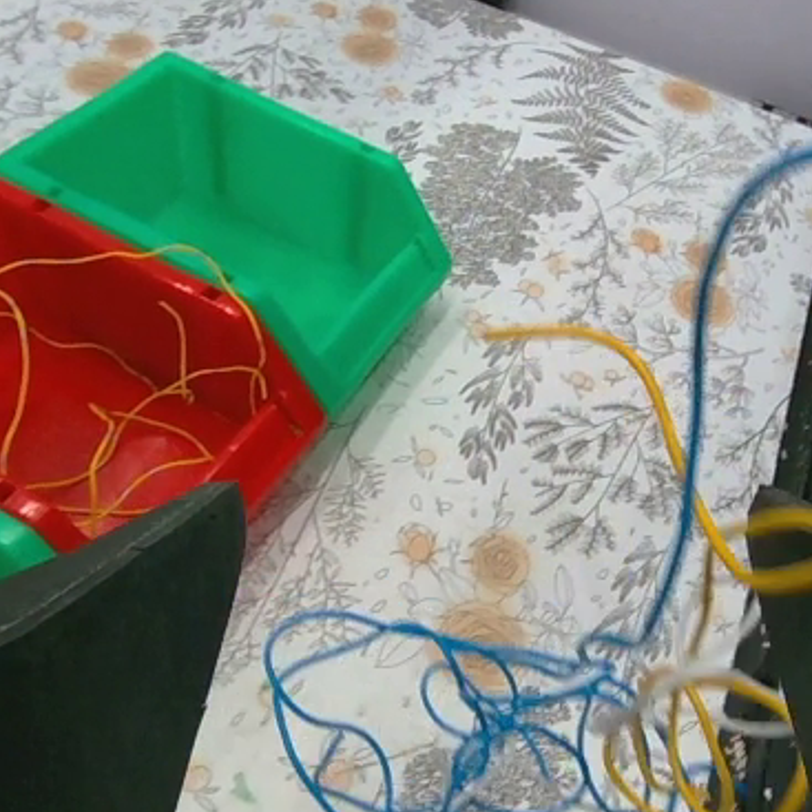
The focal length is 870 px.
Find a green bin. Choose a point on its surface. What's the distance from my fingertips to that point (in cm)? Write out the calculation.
Where the fingertips would meet: at (496, 507), depth: about 14.9 cm
Green bin: at (313, 217), depth: about 47.2 cm
Ahead = object depth - fingertip depth = 47.2 - 14.9 = 32.3 cm
Right of the fingertips: about -10.3 cm
Down from the fingertips: about -11.8 cm
Distance = sqrt(ahead^2 + right^2 + down^2) = sqrt(32.3^2 + (-10.3)^2 + (-11.8)^2) = 35.9 cm
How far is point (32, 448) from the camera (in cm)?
38.7
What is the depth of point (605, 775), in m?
0.351
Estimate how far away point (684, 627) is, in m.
0.396
